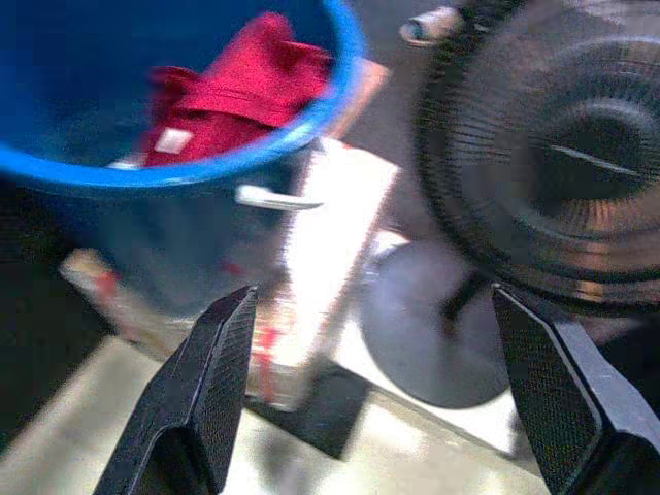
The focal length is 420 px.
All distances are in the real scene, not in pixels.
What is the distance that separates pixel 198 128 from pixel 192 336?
0.31 m

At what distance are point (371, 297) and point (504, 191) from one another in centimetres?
40.7

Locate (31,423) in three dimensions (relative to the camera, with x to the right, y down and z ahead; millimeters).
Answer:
(-464, 277, 659)

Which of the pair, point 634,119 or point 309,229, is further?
point 309,229

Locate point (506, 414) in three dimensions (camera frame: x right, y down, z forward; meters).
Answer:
(0.311, 0.294, 0.733)

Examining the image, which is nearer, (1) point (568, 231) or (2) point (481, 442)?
(1) point (568, 231)

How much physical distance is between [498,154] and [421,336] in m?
0.43

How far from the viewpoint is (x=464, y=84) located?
0.40m

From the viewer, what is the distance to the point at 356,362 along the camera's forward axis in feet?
2.43

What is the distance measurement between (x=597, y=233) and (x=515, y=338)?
37.7 centimetres

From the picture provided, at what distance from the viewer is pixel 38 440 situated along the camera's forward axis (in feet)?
2.15

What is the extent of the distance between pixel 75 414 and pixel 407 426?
0.55 meters

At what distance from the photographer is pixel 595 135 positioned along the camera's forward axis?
36.0 centimetres

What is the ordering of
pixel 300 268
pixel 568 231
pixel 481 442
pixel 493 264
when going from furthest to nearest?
pixel 481 442 → pixel 300 268 → pixel 493 264 → pixel 568 231

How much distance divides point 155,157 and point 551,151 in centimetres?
36.3

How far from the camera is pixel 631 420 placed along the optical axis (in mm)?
64

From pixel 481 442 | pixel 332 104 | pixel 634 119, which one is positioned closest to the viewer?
pixel 332 104

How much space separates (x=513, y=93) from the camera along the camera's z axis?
384 mm

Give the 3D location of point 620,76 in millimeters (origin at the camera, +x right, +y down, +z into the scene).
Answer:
(235, -136, 337)

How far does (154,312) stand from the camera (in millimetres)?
523

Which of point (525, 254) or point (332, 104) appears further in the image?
point (525, 254)

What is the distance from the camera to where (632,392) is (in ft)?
0.23

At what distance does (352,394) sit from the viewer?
0.72 metres
